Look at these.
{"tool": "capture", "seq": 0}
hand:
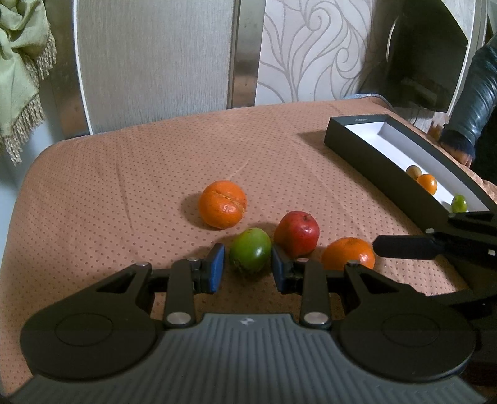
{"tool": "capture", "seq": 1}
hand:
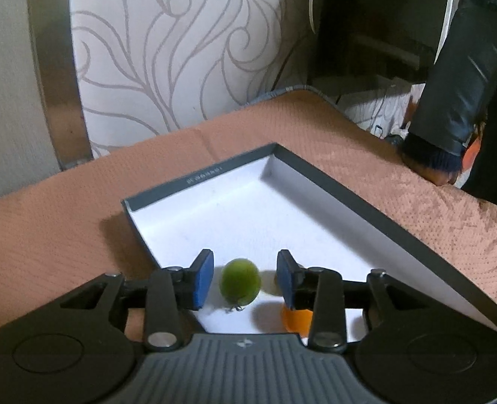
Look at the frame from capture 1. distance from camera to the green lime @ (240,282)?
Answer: 17.3 centimetres
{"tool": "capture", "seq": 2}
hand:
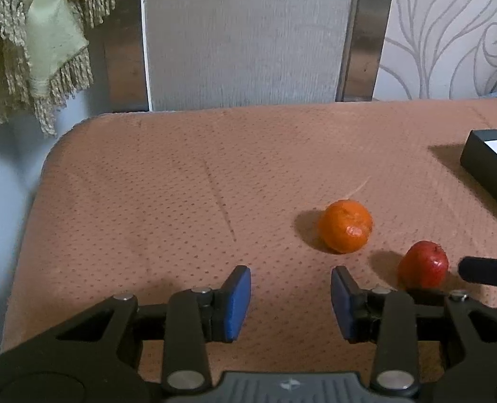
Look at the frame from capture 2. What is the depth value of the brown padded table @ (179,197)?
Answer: 29.4 centimetres
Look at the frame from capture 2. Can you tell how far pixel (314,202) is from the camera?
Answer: 29.3 centimetres
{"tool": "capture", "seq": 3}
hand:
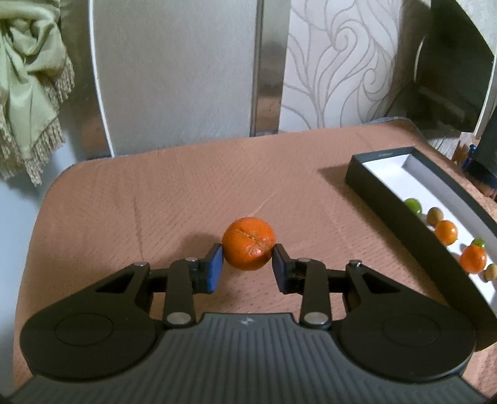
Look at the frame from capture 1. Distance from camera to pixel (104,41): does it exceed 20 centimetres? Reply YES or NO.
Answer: YES
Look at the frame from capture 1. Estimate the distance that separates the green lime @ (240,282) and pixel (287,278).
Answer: 6.2 centimetres
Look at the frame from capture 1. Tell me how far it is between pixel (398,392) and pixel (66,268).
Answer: 24.9 centimetres
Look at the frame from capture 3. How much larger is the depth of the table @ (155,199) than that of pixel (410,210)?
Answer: 5.6 centimetres
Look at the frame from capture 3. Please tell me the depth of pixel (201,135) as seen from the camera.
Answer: 43.1 centimetres
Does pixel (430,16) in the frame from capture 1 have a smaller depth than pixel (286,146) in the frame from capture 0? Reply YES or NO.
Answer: NO
